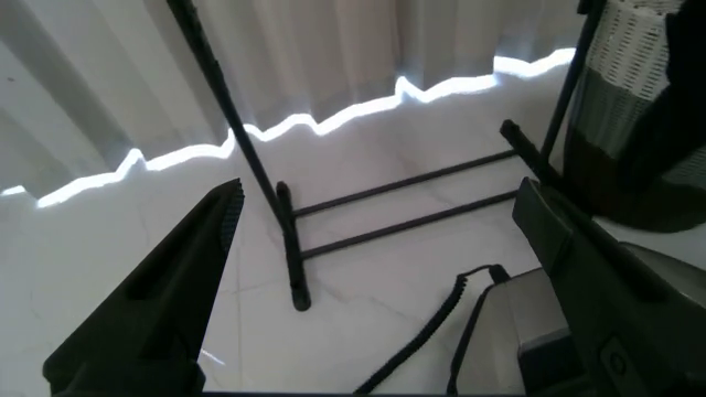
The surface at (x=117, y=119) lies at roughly 112.3 centimeters from the camera.
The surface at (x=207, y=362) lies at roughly 79.3 centimeters from the camera.
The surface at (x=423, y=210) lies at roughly 98.6 centimeters from the camera.
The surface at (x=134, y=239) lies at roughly 102.9 centimeters from the camera.
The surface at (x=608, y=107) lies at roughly 72.6 centimeters from the camera.
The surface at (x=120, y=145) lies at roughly 119.1 centimeters from the camera.
